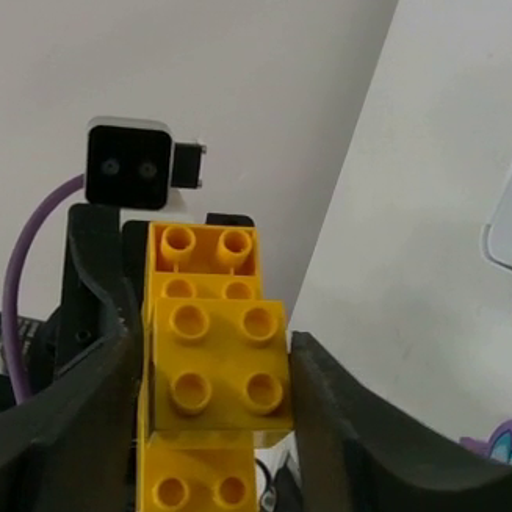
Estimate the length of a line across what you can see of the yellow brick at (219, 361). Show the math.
Actual size: about 3.3 cm
Endpoints: (219, 299), (219, 445)
Size in pixels = 445 - 299 = 146 px
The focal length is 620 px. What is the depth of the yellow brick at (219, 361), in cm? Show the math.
Distance = focal length * actual size / size in pixels = 620 * 3.3 / 146 = 14.0 cm
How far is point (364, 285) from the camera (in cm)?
58.1
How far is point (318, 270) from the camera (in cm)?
70.8
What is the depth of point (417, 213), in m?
0.52
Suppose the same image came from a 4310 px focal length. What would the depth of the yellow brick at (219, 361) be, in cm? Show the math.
Distance = focal length * actual size / size in pixels = 4310 * 3.3 / 146 = 97.4 cm
